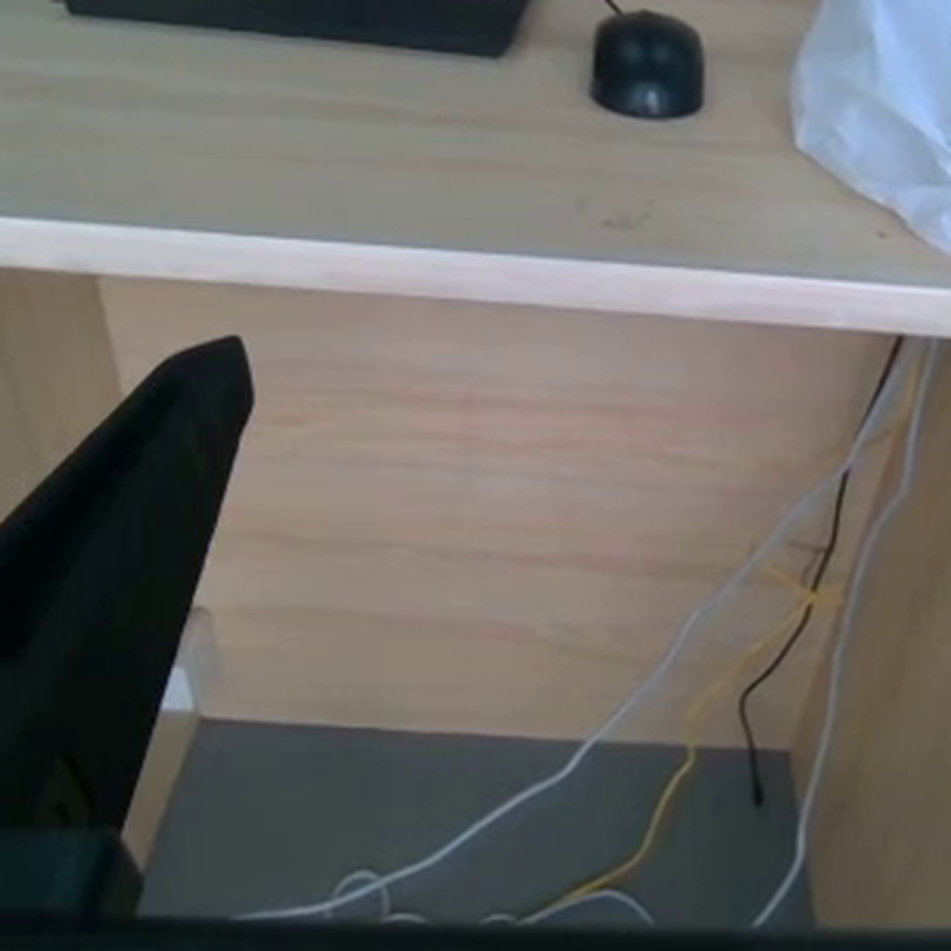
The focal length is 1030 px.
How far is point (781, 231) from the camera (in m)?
0.371
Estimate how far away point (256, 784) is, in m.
1.204
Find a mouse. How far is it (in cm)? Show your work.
Location: (644, 45)
Opposite edges: (595, 66), (703, 66)
Apparent size = 703 - 595 = 108 px
Real size ≈ 4.8 cm
Distance = focal length · real size / apparent size = 1030 · 4.8 / 108 = 45.8 cm
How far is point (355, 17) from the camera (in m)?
0.502
